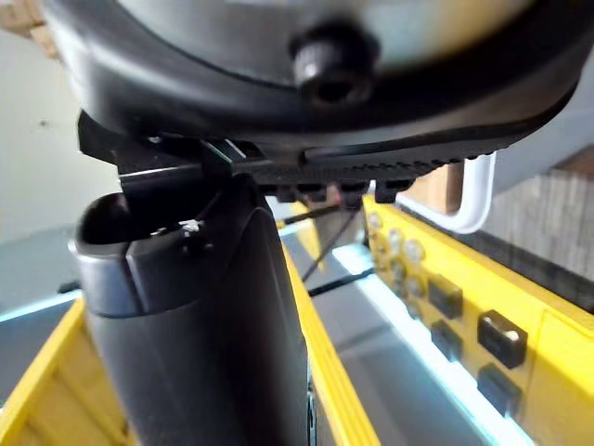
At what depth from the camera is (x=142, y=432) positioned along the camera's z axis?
0.193 ft

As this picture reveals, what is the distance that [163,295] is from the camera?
0.163 ft

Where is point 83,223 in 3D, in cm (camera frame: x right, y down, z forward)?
(-5.0, -0.1, 6.3)

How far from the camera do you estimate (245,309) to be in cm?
6.1

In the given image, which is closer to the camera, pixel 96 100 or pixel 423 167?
pixel 96 100

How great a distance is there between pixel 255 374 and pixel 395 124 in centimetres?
6.4

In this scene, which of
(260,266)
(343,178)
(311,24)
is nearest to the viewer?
(311,24)

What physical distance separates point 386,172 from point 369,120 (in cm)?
3.1

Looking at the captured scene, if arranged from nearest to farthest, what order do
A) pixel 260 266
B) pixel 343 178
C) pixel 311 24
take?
1. pixel 311 24
2. pixel 260 266
3. pixel 343 178

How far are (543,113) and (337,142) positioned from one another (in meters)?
0.049

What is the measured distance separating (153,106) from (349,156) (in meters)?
0.049

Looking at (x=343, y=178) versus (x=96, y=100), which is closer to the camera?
(x=96, y=100)

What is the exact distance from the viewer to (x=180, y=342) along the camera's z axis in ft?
0.170

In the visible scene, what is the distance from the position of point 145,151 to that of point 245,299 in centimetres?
4.5

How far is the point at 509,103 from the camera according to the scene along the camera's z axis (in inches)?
2.37

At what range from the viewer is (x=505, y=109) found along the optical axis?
62mm

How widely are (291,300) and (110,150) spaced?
6.5cm

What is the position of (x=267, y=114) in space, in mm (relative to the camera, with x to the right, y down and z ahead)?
(-7, -23, 58)

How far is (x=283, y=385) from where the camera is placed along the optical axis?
0.073 meters

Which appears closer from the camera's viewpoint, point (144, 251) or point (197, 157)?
point (144, 251)

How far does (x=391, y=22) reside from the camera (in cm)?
4.8

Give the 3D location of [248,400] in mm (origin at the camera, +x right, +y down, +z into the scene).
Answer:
(-12, 39, 63)

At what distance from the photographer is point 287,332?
7.6 cm
